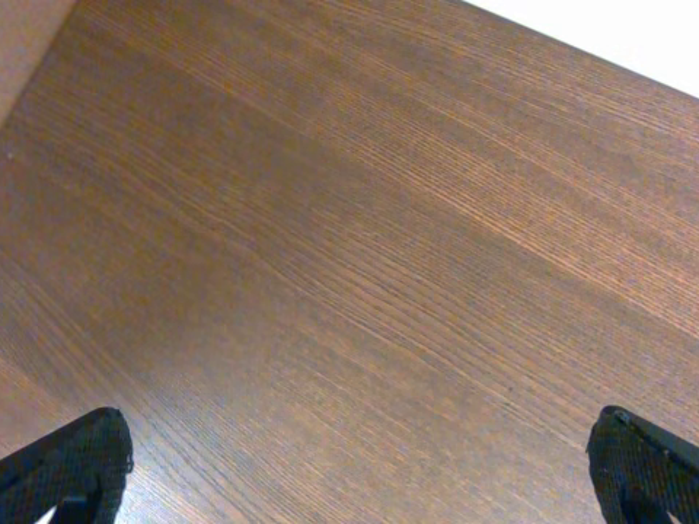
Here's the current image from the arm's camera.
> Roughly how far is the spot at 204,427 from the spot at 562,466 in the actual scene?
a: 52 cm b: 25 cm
b
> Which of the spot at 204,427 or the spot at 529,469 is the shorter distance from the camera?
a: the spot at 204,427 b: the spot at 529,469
b
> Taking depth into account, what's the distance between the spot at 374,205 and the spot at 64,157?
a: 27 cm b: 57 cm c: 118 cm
a
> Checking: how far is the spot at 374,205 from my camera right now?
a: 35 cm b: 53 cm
a
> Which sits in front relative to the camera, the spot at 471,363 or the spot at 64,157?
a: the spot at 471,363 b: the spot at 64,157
a
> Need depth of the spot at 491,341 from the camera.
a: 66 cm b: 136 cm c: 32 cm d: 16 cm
c
